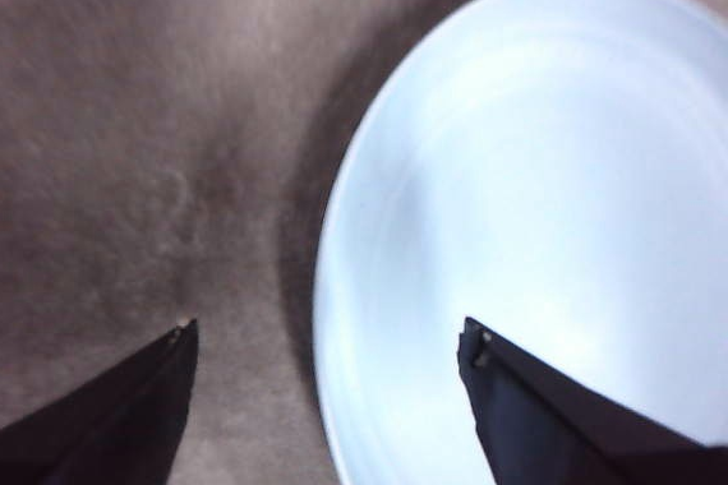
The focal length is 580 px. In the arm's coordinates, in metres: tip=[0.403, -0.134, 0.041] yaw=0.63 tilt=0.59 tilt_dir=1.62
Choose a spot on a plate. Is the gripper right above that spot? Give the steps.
Plate: at (530, 188)
Spot straight below the gripper: (293, 332)
Offset right in the image: about 0.076 m
Offset up in the image: about 0.043 m
Image right, in the arm's axes = (cos(yaw), sin(yaw)) = (cos(0.63), sin(0.63)) = (0.808, 0.589)
Image up, in the arm's axes = (-sin(yaw), cos(yaw)) = (-0.589, 0.808)
Move = offset right * image right + offset up * image up = 0.076 * (0.808, 0.589) + 0.043 * (-0.589, 0.808) = (0.036, 0.080) m
New position = tip + move = (0.403, -0.134) + (0.036, 0.080) = (0.439, -0.054) m
Distance to move = sqrt(0.036^2 + 0.080^2) = 0.088 m
Lined up (within 0.02 m)? 0.088 >= 0.02, so no
